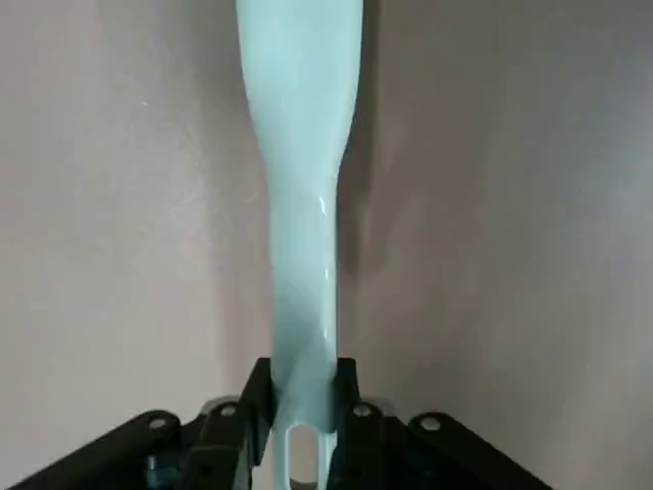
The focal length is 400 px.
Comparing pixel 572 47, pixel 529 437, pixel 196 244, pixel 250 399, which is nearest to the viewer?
pixel 250 399

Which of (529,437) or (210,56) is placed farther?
(529,437)

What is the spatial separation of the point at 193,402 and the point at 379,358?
13.6 cm

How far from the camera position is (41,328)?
248 millimetres

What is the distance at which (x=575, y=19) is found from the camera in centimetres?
16.6

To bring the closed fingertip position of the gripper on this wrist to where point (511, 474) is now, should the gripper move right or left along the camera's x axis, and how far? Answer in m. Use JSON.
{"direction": "right", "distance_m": 0.047}

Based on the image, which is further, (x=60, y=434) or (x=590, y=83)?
(x=60, y=434)

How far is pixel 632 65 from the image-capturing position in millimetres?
175

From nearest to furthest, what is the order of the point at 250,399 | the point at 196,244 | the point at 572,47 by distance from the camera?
the point at 250,399 < the point at 572,47 < the point at 196,244

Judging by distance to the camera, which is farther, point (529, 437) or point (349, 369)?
point (529, 437)

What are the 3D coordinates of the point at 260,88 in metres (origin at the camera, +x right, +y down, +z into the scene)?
(-0.022, -0.053, 0.130)

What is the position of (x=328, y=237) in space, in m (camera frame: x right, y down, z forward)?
(0.000, -0.005, 0.138)

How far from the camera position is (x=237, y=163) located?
0.197 m

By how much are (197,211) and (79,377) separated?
0.521 feet

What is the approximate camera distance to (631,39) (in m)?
0.170

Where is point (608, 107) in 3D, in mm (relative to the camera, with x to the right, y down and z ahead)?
(131, -67, 183)

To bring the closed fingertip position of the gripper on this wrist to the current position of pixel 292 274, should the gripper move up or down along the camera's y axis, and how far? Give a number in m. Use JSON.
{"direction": "up", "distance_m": 0.043}

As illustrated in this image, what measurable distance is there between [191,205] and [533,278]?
196 mm

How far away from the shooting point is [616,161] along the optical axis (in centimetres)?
19.5

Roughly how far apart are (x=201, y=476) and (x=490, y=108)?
0.603ft

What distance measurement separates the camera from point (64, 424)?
0.291m

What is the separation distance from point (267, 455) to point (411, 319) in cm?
12.8

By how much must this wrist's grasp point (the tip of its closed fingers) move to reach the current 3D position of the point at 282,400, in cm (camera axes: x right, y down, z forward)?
(-0.8, 0.3, -1.5)

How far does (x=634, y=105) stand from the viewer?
0.183 m

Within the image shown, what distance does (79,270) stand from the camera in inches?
8.93

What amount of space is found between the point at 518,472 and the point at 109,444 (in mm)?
94

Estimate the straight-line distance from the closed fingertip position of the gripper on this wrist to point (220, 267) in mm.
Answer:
97
